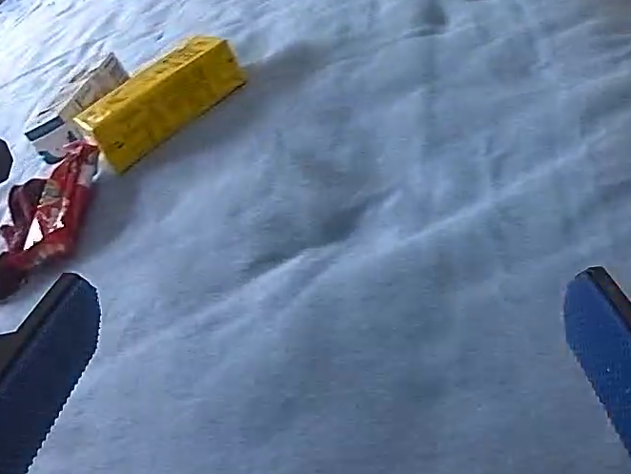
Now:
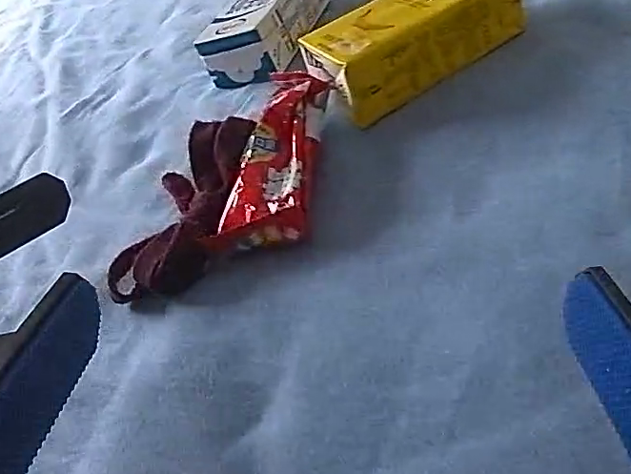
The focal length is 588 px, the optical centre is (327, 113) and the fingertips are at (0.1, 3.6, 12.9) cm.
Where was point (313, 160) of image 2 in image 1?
[82, 200]
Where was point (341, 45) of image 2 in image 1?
[94, 117]
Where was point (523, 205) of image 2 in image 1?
[196, 205]
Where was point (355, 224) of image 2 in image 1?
[100, 237]
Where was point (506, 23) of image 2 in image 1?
[225, 79]
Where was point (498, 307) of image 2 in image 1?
[160, 272]
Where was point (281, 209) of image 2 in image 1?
[52, 231]
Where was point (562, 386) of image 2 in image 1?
[182, 313]
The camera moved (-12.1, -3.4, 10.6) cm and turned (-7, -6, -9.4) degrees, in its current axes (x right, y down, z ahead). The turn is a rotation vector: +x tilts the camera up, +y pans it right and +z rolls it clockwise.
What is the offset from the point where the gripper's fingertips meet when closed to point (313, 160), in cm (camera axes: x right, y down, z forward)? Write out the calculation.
In image 1: (82, 200)
Lens distortion: too large to triangulate
Estimated depth ≈ 27.9 cm
Right of the camera = (x − centre x) × depth ÷ focal length = (313 − 327) × 27.9 ÷ 588 = -0.7 cm
Down from the camera = (y − centre y) × depth ÷ focal length = (160 − 113) × 27.9 ÷ 588 = 2.2 cm
From the fingertips = (right, down, depth) − fingertips = (-0.7, 2.2, 27.9) − (0.1, 3.6, 12.9) = (-0.8, -1.4, 15.0) cm
Between the fingers? no
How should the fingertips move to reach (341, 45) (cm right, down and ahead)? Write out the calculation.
In image 1: (94, 117)
Lens distortion: too large to triangulate
Estimated depth ≈ 28.5 cm
Right of the camera = (x − centre x) × depth ÷ focal length = (341 − 327) × 28.5 ÷ 588 = 0.7 cm
Down from the camera = (y − centre y) × depth ÷ focal length = (45 − 113) × 28.5 ÷ 588 = -3.3 cm
From the fingertips = (right, down, depth) − fingertips = (0.7, -3.3, 28.5) − (0.1, 3.6, 12.9) = (0.6, -6.9, 15.6) cm
Between the fingers? no
